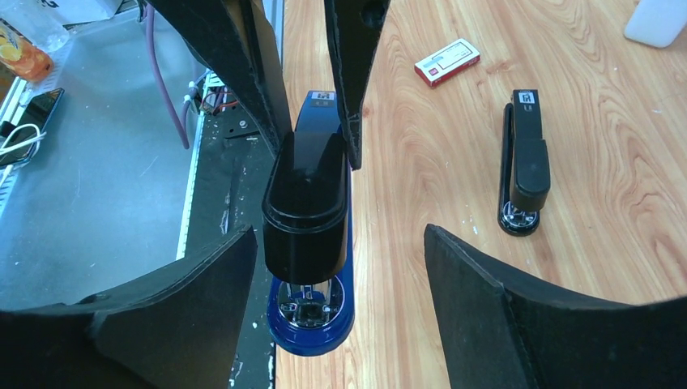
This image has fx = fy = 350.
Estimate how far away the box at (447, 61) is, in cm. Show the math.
Actual size ≈ 7.5 cm
Edge pixels: (421, 77), (473, 46)
Apparent size = √((473 − 421)² + (77 − 46)²) = 61 px
Distance from the camera = focal length × actual size ÷ apparent size = 350 × 7.5 ÷ 61 = 43.0 cm
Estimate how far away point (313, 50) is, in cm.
51.7
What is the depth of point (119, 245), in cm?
45.2
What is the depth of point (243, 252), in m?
0.13
